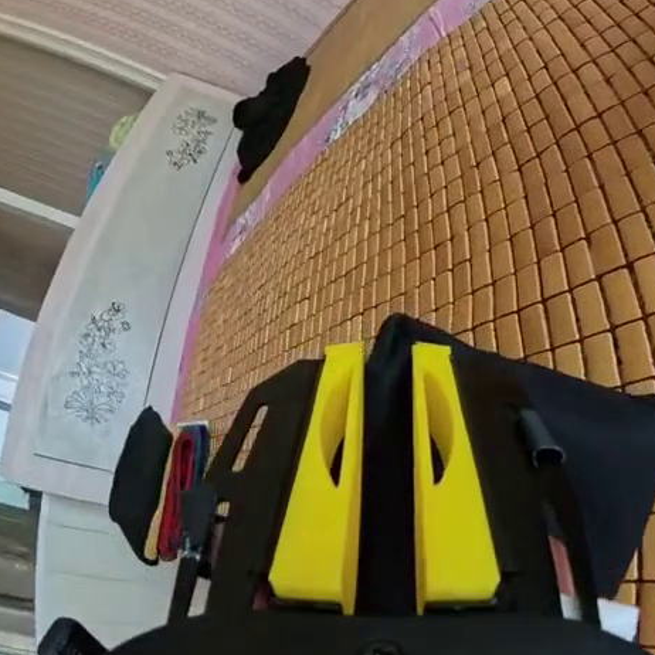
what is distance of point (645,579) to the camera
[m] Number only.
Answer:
0.14
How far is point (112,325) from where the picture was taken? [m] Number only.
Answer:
1.20
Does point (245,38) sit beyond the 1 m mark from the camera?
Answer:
yes
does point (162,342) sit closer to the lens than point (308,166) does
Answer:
no
